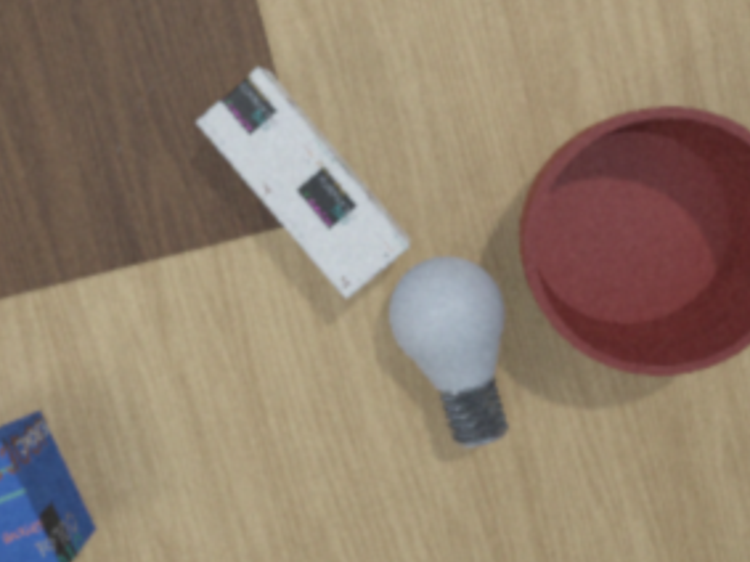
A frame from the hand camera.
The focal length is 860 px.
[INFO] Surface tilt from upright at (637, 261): 90°
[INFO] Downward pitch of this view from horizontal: 80°
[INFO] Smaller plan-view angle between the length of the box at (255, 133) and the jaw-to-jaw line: 50°
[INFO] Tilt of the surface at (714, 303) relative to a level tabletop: 80°
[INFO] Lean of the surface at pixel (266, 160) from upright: 90°
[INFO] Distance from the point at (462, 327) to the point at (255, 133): 11 cm
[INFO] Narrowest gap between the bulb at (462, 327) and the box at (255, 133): 1 cm
